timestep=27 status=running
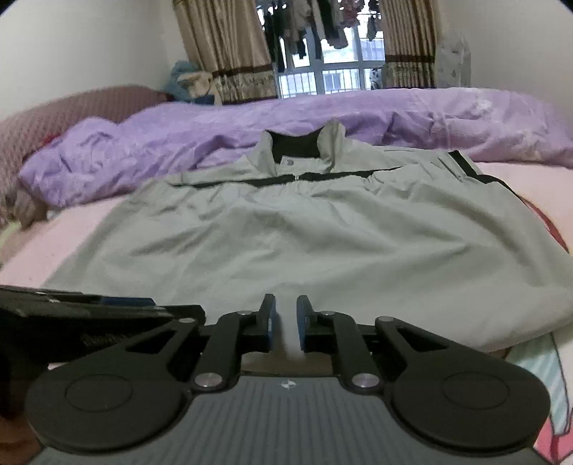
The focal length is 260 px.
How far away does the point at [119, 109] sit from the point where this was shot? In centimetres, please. 134.6
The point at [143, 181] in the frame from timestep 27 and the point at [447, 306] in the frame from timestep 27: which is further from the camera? point at [143, 181] in the frame from timestep 27
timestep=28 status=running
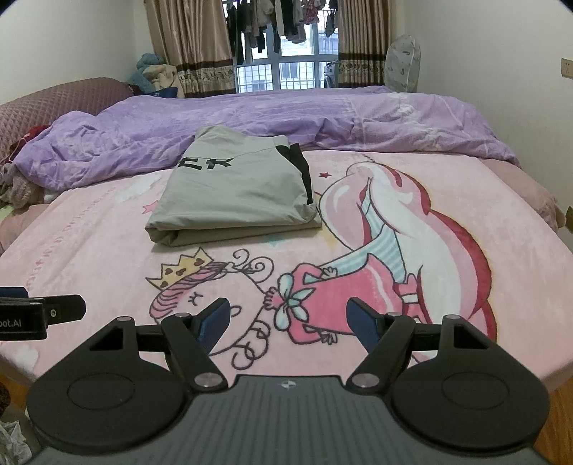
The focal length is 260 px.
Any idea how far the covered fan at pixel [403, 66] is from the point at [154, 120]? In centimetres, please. 210.3
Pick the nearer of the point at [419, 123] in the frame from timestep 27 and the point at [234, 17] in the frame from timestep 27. point at [419, 123] in the frame from timestep 27
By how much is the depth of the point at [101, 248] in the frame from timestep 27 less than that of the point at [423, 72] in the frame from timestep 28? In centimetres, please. 151.3
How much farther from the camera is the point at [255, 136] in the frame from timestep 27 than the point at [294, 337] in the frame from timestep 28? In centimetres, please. 28.1
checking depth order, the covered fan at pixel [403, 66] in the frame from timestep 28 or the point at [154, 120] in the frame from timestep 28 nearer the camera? point at [154, 120] in the frame from timestep 28
